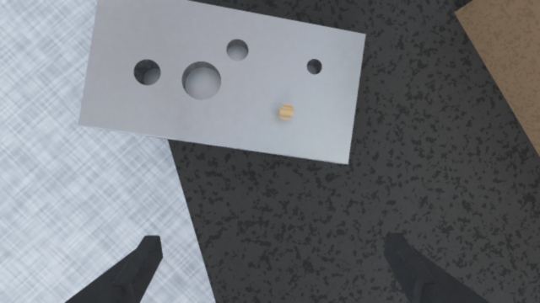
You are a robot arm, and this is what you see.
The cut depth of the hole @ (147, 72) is 16 mm.
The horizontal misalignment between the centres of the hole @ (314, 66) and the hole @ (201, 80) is 56 mm.
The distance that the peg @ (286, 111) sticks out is 6 mm.
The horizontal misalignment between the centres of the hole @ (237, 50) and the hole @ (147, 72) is 44 mm.
